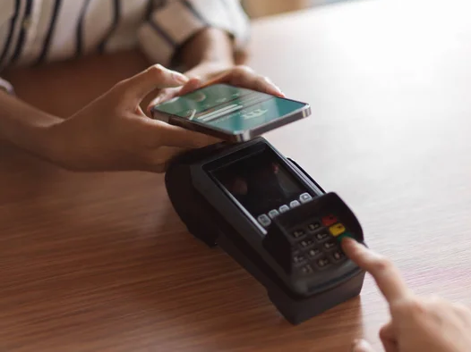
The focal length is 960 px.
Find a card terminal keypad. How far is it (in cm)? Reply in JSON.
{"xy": [318, 244], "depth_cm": 80.0}
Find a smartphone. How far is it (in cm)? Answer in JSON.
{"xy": [230, 113], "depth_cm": 84.7}
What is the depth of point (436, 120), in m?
1.07
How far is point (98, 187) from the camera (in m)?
0.99
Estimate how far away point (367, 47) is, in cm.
125.5
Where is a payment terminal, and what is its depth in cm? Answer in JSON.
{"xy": [269, 223], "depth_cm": 81.5}
